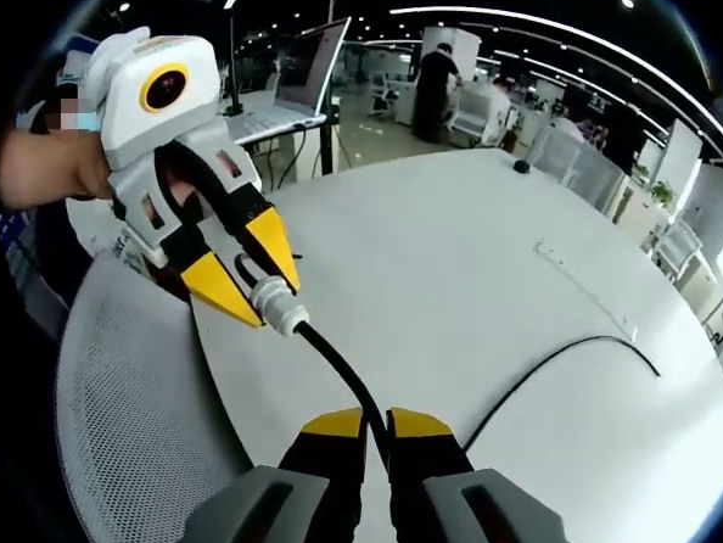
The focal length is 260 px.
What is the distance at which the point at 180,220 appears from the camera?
0.354ft

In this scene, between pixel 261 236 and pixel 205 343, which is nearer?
pixel 261 236

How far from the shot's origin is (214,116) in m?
0.12

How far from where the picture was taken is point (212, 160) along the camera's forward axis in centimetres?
12.3

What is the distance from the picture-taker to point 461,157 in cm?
75.5

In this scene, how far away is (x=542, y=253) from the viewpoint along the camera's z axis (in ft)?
1.38

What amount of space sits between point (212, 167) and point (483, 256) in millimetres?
408

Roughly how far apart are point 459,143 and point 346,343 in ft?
9.42

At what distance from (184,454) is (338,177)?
1.935 feet

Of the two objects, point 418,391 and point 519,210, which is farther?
point 519,210

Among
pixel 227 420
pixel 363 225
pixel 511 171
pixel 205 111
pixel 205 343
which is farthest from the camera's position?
pixel 511 171

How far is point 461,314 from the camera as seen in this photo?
31.8cm

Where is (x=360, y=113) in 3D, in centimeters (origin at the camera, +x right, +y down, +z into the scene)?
(-3.1, -278.5, 394.1)

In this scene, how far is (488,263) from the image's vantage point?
39.2cm

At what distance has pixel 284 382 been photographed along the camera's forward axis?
24.8cm

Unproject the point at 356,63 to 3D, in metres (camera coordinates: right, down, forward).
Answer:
(-0.147, -4.128, 3.887)

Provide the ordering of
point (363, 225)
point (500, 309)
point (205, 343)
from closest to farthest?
point (205, 343) < point (500, 309) < point (363, 225)

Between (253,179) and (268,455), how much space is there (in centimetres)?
23.9

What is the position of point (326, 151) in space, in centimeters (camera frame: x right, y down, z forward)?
(-9.8, -33.7, 66.4)

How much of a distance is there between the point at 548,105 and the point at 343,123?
4.01m

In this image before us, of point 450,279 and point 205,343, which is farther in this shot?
point 450,279

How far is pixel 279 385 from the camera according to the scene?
0.806 ft

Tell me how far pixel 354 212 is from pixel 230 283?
37.8 centimetres
